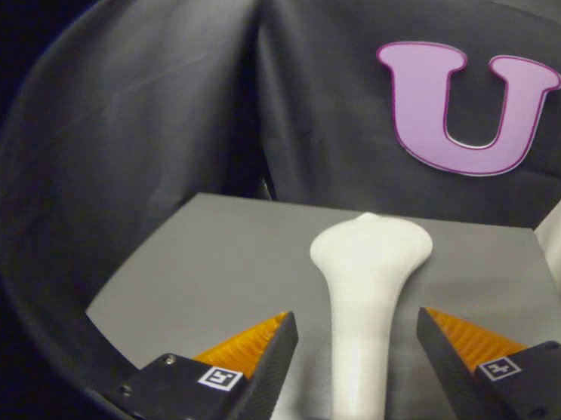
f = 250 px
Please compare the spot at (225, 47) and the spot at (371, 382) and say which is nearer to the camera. the spot at (371, 382)
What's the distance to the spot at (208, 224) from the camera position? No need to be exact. 357 millimeters
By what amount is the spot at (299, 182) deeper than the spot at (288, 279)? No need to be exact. 289 millimeters
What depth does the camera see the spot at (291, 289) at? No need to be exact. 224 millimeters
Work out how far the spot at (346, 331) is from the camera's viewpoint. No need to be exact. 138 millimeters
